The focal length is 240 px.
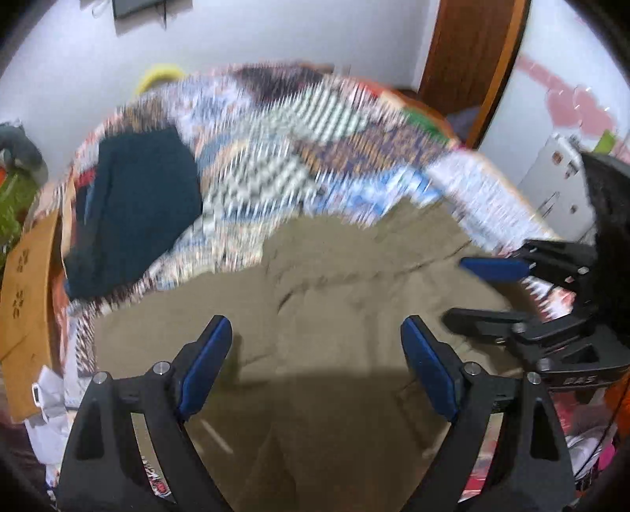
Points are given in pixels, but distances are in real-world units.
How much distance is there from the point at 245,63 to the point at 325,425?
5.235 ft

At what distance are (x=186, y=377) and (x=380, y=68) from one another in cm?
224.3

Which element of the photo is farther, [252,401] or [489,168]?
[489,168]

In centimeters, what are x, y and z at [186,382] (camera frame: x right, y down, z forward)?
(-4.2, 4.2, 6.2)

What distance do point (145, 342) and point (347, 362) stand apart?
0.126m

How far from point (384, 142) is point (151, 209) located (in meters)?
0.396

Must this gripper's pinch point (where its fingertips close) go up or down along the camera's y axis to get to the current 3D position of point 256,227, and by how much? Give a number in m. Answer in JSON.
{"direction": "up", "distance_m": 0.060}

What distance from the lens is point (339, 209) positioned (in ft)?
0.897

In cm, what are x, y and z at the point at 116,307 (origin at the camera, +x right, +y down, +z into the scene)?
(-28.5, 7.7, 25.2)

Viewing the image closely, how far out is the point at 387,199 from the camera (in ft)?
1.027

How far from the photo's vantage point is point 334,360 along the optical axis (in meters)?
0.118

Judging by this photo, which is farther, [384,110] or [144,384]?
[384,110]

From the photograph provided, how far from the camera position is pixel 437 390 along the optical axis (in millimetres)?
68

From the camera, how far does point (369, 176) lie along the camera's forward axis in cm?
35.1

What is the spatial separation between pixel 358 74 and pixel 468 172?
176.0cm

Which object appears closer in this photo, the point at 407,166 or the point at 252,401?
the point at 252,401

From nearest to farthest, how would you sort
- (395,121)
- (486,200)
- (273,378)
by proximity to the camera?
(273,378) < (486,200) < (395,121)

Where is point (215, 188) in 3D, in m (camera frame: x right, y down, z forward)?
(-0.130, -0.085, 0.287)

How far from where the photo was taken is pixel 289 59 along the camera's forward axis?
3.826ft

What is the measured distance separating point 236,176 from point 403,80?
2310mm

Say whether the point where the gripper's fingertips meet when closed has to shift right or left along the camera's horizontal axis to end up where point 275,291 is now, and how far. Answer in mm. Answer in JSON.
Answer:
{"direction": "left", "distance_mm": 25}

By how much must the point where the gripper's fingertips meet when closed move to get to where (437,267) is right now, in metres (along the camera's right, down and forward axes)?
(0.085, -0.025, 0.024)

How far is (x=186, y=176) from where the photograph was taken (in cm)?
31.4

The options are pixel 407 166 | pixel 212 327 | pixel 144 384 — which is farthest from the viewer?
pixel 407 166

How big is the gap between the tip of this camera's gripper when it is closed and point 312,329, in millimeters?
7

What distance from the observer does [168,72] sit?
2.694ft

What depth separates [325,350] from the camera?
0.121 metres
